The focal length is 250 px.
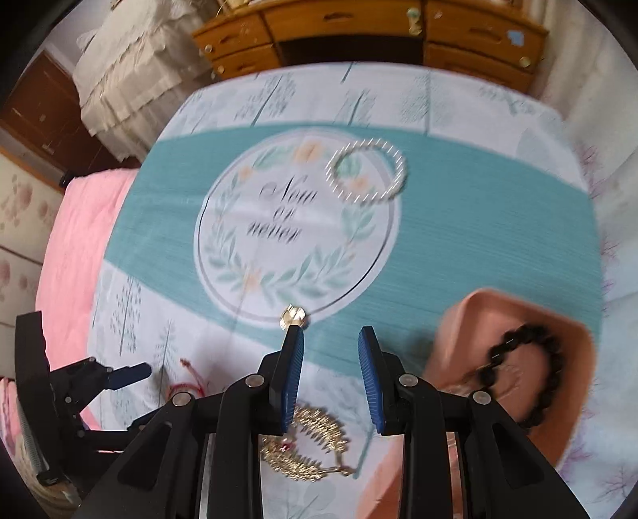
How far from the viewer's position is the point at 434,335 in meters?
0.154

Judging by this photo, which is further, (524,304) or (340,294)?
(340,294)

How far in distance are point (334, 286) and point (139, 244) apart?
0.276m

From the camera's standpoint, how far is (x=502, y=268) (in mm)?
153

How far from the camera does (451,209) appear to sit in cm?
17.9

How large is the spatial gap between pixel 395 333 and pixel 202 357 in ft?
0.557

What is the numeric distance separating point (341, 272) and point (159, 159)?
36.6cm

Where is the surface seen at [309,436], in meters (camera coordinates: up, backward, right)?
(-0.134, -0.152, -0.009)

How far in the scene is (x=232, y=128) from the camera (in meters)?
0.284

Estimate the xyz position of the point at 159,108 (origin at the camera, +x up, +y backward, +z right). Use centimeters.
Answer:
(79.6, -89.6, -83.8)

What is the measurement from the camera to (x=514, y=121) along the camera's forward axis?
0.188m

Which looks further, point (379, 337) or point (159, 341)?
point (159, 341)

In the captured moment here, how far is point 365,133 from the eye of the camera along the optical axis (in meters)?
0.223

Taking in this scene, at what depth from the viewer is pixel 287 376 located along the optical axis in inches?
3.21

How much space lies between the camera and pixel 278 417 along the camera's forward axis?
0.065 meters

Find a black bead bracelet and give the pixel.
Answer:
(531, 359)

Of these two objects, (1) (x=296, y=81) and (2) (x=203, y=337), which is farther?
(1) (x=296, y=81)

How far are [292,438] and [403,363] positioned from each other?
10.6 cm
